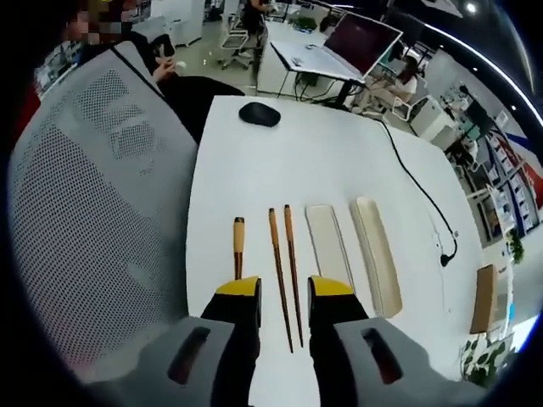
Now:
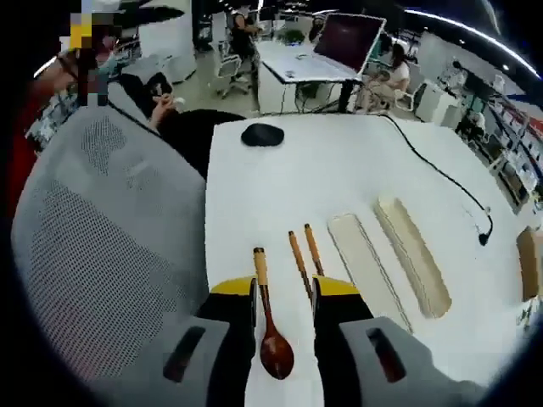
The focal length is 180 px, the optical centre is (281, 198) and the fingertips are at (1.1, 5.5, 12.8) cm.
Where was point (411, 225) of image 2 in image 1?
[380, 226]
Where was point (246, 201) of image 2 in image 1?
[234, 173]
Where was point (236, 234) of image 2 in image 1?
[220, 202]
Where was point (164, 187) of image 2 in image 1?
[156, 144]
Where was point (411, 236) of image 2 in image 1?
[377, 237]
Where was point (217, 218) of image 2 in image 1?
[204, 184]
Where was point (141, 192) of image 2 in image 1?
[133, 145]
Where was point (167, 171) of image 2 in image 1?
[162, 130]
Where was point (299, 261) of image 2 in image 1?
[274, 236]
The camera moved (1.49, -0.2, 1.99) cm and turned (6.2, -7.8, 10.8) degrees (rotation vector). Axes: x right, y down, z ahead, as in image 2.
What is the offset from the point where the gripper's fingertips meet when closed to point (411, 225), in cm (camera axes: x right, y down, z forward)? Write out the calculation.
In image 1: (380, 226)
Lens distortion: too large to triangulate
Depth by eye: about 25.3 cm
Right of the camera: about 22.8 cm
Down from the camera: about 4.7 cm
From the fingertips = (right, down, depth) - fingertips = (22.8, 4.7, 25.3) - (1.1, 5.5, 12.8) = (21.7, -0.8, 12.5) cm
Between the fingers? no
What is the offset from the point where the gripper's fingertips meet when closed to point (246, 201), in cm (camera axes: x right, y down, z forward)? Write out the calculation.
In image 1: (234, 173)
Lens distortion: too large to triangulate
Depth by eye: about 30.9 cm
Right of the camera = (x - centre x) * depth / focal length = (246 - 281) * 30.9 / 180 = -6.0 cm
Down from the camera = (y - centre y) * depth / focal length = (201 - 198) * 30.9 / 180 = 0.5 cm
From the fingertips = (right, down, depth) - fingertips = (-6.0, 0.5, 30.9) - (1.1, 5.5, 12.8) = (-7.1, -5.0, 18.1) cm
Between the fingers? no
